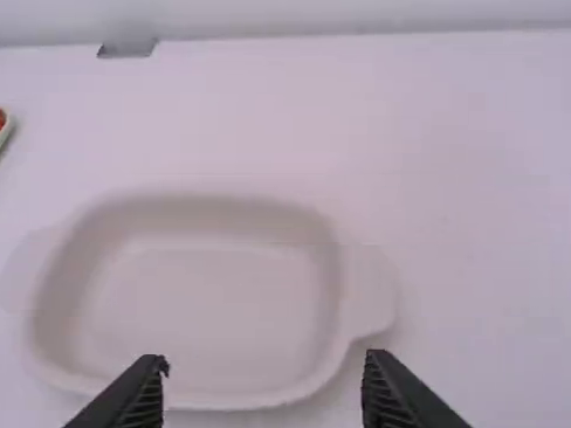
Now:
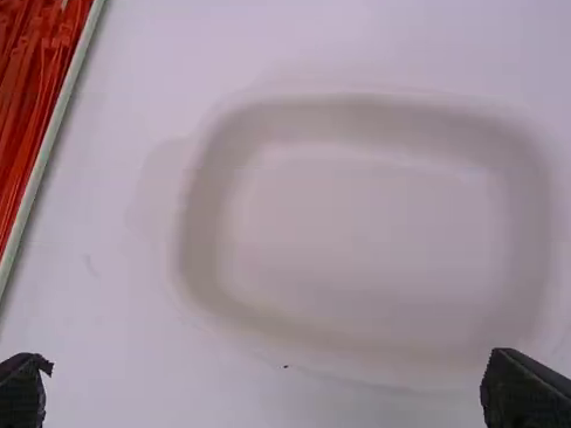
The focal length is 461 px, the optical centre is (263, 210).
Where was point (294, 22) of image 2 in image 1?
[160, 153]
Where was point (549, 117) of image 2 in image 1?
[346, 211]
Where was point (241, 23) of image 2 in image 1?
[119, 155]
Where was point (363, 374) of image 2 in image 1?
[188, 403]
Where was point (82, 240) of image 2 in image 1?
out of view
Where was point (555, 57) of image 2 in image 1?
[348, 173]
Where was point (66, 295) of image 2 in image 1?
out of view
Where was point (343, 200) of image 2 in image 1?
[190, 278]
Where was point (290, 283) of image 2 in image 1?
[140, 349]
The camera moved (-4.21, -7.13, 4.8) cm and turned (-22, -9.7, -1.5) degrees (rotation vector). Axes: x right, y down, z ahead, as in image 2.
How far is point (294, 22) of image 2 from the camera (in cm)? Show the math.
In image 1: (160, 153)
Lens distortion: small
Corrected for the turn = (160, 153) rotated by (22, 9.7, 1.5) degrees = (237, -44)
Disparity in y = -44 - 22 = -66 px
Pixels from centre = -44 - 210 = -254 px
Depth = (focal length * move down - pixels from centre * move ahead) / disparity = (461 * (-7.13) - (-254) * 4.8) / (-66) = (-3286.93 - (-1219.2)) / (-66) = -2067.73 / (-66) = 31.3 cm
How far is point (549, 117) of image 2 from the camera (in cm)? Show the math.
In image 1: (346, 211)
Lens distortion: small
Corrected for the turn = (346, 211) rotated by (22, 9.7, 1.5) degrees = (444, 23)
Disparity in x = 444 - 549 = -105 px
Pixels from centre = 444 - 263 = 181 px
Depth = (focal length * move right - pixels from centre * move ahead) / disparity = (461 * (-4.21) - 181 * 4.8) / (-105) = (-1940.81 - 868.8) / (-105) = -2809.61 / (-105) = 26.8 cm
